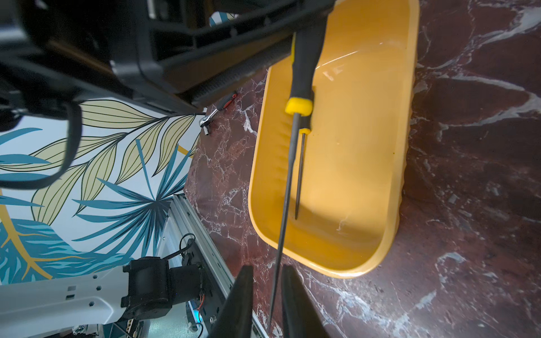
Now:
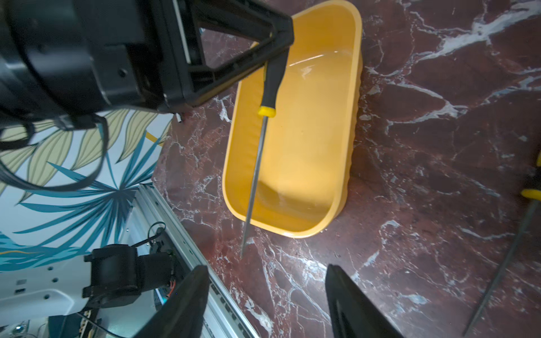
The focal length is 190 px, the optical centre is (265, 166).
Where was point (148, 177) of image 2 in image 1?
[180, 188]
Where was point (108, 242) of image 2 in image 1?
[148, 250]
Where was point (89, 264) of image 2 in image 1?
[127, 274]
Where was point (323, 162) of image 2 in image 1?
[356, 176]
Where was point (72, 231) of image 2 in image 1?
[118, 239]
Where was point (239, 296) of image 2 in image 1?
[266, 320]
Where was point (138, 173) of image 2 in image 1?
[172, 185]
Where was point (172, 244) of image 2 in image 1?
[202, 256]
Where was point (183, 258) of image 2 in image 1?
[211, 272]
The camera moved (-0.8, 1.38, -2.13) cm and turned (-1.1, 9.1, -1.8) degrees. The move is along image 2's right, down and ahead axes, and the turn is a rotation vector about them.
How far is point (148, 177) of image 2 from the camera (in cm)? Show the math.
Match in image 1: (180, 188)
Lens distortion: small
Without the rotation = (180, 188) rotated by (1.1, -9.1, 1.8) degrees = (140, 183)
Parallax in x = 140 - 148 = -8 px, too small to triangulate
Estimated depth ≈ 62.6 cm
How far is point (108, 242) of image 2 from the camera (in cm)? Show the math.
Match in image 1: (148, 250)
Lens distortion: small, but non-square pixels can throw off triangulation
Estimated depth ≈ 61.5 cm
